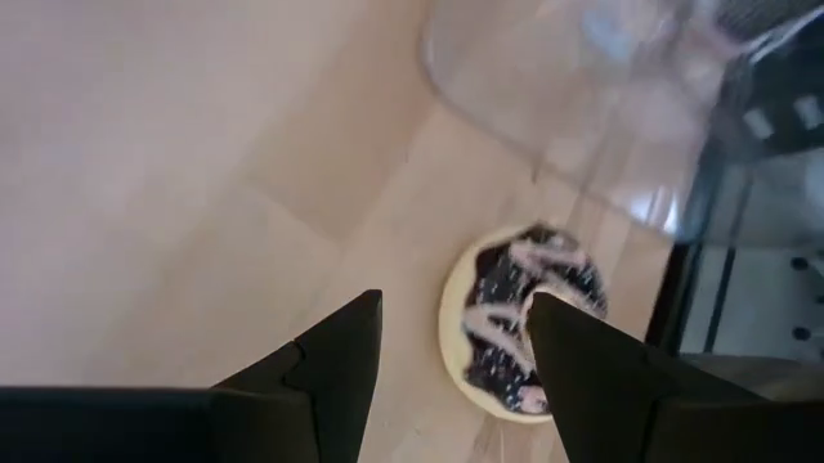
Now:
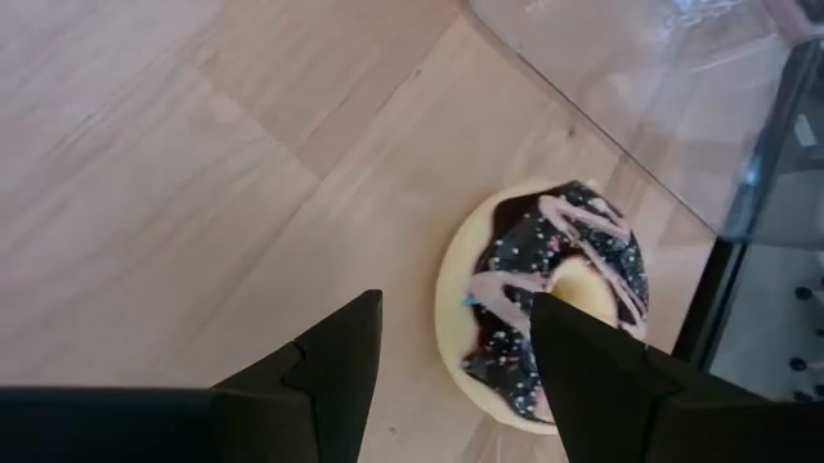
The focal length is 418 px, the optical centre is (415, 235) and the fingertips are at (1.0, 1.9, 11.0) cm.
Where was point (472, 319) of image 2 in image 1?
[467, 342]
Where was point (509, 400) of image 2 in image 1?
[502, 400]
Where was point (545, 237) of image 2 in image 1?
[517, 273]
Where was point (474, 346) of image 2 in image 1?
[471, 362]
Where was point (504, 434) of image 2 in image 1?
[504, 428]
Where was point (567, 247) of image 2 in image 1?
[535, 279]
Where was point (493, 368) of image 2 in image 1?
[487, 377]
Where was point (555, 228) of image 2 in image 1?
[524, 266]
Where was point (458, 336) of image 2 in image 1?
[459, 355]
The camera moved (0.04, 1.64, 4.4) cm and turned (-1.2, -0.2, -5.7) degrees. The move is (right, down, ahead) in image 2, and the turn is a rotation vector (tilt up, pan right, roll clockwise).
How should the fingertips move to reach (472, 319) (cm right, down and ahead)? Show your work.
Same point in image 1: (467, 342)
Lens distortion: small
Corrected for the turn = (467, 342) rotated by (1.2, 0.2, 5.7) degrees = (458, 337)
Shift in y = 337 - 319 = 18 px
Pixels from centre = 337 - 235 = 102 px
Depth = (focal length * move down - pixels from centre * move ahead) / shift = (418 * 1.64 - 102 * 4.4) / 18 = (685.52 - 448.8) / 18 = 236.72 / 18 = 13.2 cm
Right of the camera = (x - centre x) * depth / focal length = (472 - 415) * 13.2 / 418 = 1.8 cm
Down from the camera = (y - centre y) * depth / focal length = (319 - 235) * 13.2 / 418 = 2.7 cm
Offset = (right, down, depth) - fingertips = (1.8, 2.7, 13.2) - (1.0, 1.9, 11.0) = (0.8, 0.8, 2.2) cm
Would closing now pinch that exact spot? no
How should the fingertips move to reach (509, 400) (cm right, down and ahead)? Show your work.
Same point in image 1: (502, 400)
Lens distortion: small
Corrected for the turn = (502, 400) rotated by (1.2, 0.2, 5.7) degrees = (487, 398)
Shift in x = 487 - 509 = -22 px
Pixels from centre = 487 - 415 = 72 px
Depth = (focal length * move right - pixels from centre * move ahead) / shift = (418 * 0.04 - 72 * 4.4) / (-22) = (16.72 - 316.8) / (-22) = -300.08 / (-22) = 13.6 cm
Right of the camera = (x - centre x) * depth / focal length = (509 - 415) * 13.6 / 418 = 3.1 cm
Down from the camera = (y - centre y) * depth / focal length = (400 - 235) * 13.6 / 418 = 5.4 cm
Offset = (right, down, depth) - fingertips = (3.1, 5.4, 13.6) - (1.0, 1.9, 11.0) = (2.1, 3.5, 2.6) cm
Would closing now pinch that exact spot? no
